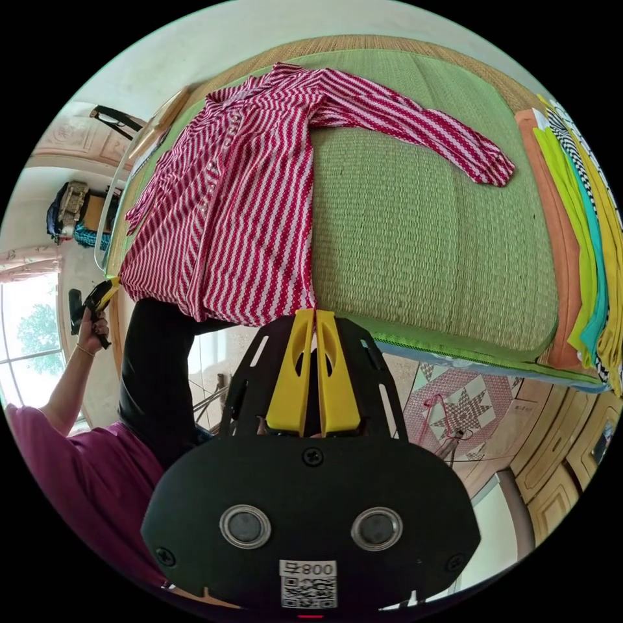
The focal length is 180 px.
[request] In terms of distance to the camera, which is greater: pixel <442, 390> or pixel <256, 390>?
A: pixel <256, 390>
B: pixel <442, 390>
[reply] B
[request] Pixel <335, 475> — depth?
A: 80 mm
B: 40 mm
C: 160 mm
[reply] B
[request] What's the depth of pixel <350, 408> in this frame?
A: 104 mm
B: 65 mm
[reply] B
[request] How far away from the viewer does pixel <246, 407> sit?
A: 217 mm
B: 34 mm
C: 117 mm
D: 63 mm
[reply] D
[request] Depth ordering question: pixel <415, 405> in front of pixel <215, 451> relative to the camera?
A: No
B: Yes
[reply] A
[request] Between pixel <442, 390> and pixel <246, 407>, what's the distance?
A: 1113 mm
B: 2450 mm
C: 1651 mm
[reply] A
